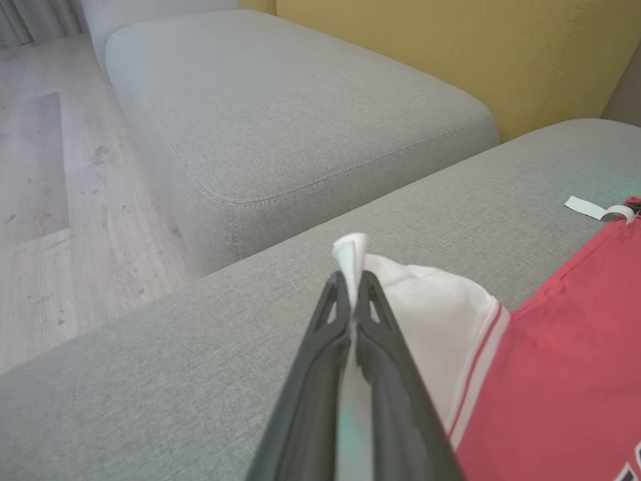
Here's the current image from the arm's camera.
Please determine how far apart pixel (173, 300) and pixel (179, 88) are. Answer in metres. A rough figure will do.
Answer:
0.50 m.
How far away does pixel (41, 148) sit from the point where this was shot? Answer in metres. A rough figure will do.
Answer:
1.26 m.
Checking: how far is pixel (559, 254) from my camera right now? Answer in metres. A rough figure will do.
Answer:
0.25 m.
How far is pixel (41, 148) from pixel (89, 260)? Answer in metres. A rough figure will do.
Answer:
0.74 m.
